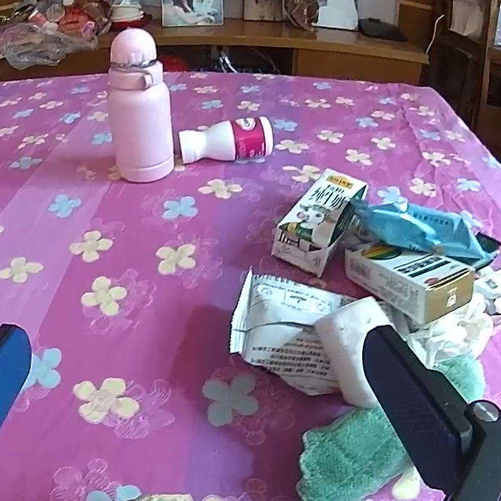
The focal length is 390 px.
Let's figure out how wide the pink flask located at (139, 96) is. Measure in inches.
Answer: 2.6 in
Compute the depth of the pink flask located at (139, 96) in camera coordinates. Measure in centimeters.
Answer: 38.2 cm
